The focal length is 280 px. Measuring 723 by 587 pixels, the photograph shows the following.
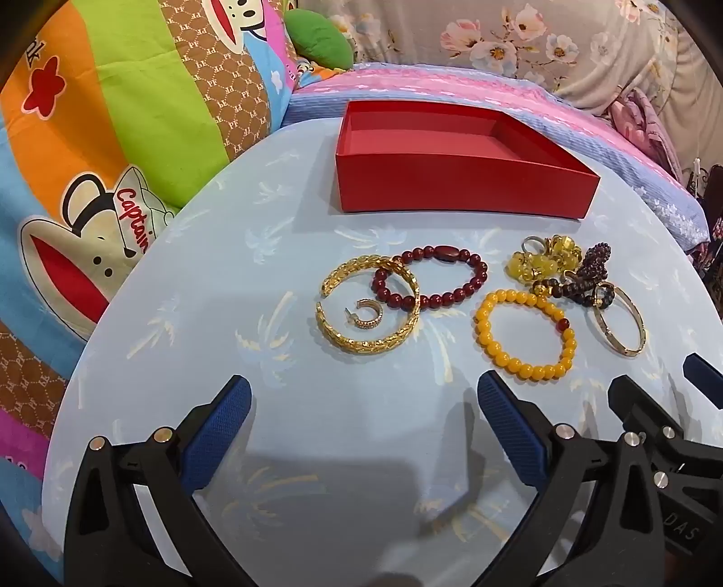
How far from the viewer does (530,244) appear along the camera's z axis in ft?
0.609

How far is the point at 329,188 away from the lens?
0.800 ft

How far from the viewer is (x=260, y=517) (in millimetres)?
83

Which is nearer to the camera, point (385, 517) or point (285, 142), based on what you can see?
point (385, 517)

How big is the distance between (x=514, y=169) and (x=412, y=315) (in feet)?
0.471

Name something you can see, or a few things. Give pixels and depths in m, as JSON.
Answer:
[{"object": "red box", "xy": [452, 190], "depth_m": 0.194}]

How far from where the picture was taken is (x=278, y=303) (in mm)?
159

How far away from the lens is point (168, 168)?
239 mm

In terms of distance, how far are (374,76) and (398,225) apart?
744mm

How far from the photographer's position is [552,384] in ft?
0.377

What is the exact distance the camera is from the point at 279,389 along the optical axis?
12.4 centimetres

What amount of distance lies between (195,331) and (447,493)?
16.0 centimetres

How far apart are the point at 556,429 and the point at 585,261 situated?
16.5 cm

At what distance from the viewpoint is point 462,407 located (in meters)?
0.114

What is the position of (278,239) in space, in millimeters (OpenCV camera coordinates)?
(-62, -40, 197)

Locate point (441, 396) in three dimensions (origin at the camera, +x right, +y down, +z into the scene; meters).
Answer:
(0.037, 0.048, 0.119)

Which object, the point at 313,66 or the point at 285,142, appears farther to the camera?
the point at 313,66

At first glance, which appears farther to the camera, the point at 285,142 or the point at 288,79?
the point at 288,79
